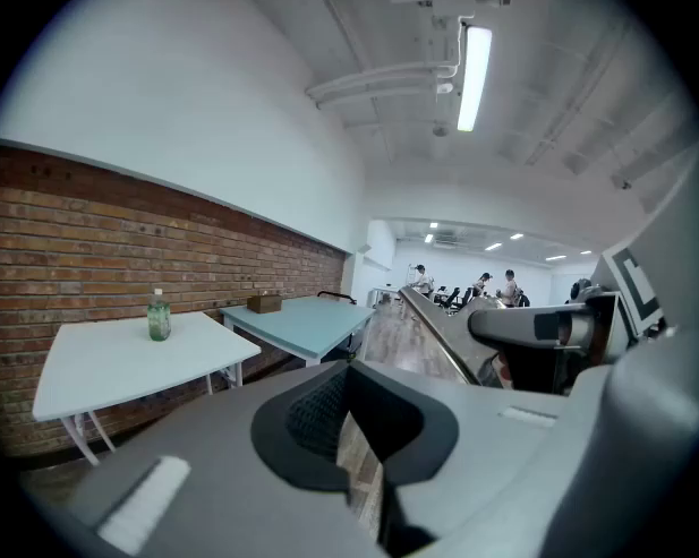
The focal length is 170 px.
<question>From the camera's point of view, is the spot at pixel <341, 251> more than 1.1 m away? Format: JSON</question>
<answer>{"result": true}</answer>
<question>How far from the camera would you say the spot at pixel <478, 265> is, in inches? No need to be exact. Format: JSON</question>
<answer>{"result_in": 210}</answer>
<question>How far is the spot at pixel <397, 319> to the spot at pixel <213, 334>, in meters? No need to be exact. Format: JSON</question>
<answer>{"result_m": 4.25}</answer>
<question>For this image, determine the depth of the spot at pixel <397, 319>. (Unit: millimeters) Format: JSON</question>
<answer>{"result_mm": 4348}</answer>
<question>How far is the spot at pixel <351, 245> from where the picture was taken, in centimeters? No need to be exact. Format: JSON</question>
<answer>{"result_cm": 262}</answer>
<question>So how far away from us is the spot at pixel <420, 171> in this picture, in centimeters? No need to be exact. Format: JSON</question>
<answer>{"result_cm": 242}</answer>
